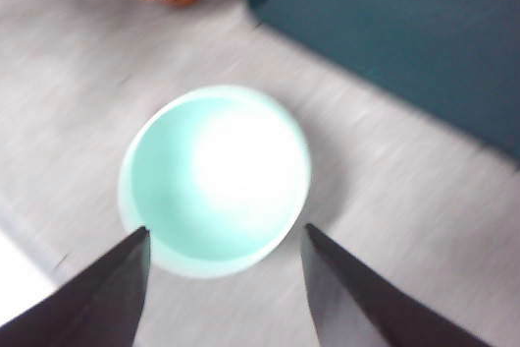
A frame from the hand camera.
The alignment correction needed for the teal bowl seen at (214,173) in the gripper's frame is 0.3 inches left and 3.1 inches down.
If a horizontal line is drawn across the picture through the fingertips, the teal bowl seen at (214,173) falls above it.
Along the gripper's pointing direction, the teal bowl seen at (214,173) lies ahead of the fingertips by 7.9 inches.
